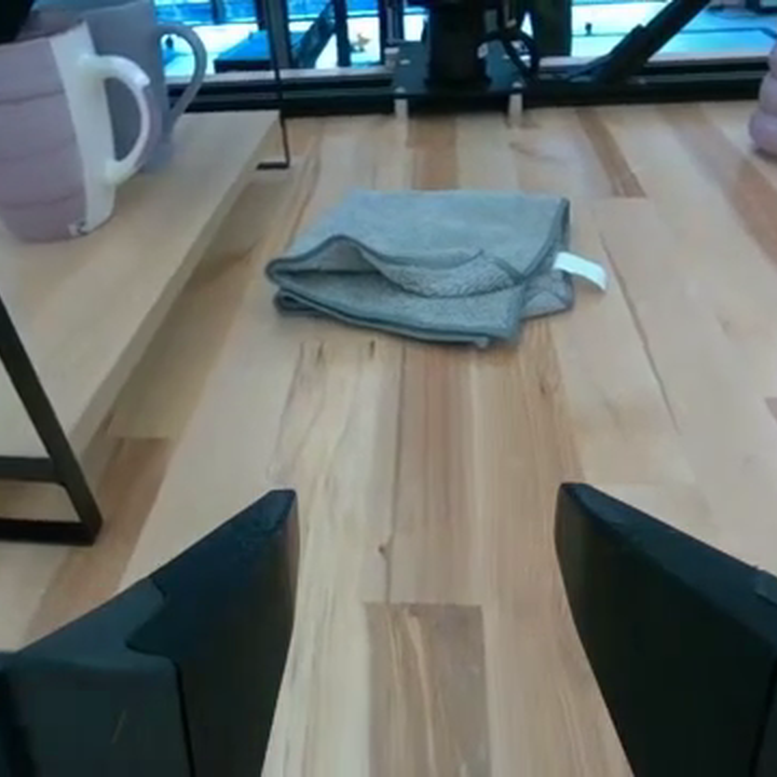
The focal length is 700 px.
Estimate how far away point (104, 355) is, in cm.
29.6
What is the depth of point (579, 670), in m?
0.221
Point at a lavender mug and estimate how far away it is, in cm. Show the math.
Pixel: (14, 96)
Edge pixels: (13, 41), (99, 225)
Size in pixels = sqrt((99 - 13)^2 + (225 - 41)^2) = 203 px
Real size ≈ 9.9 cm
Depth = focal length * real size / size in pixels = 700 * 9.9 / 203 = 34.1 cm
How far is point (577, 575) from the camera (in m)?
0.096
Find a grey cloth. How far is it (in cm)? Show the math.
Pixel: (421, 266)
Edge pixels: (268, 267), (551, 267)
Size in pixels = 551 - 268 = 283 px
Real size ≈ 16.3 cm
Depth = focal length * real size / size in pixels = 700 * 16.3 / 283 = 40.3 cm
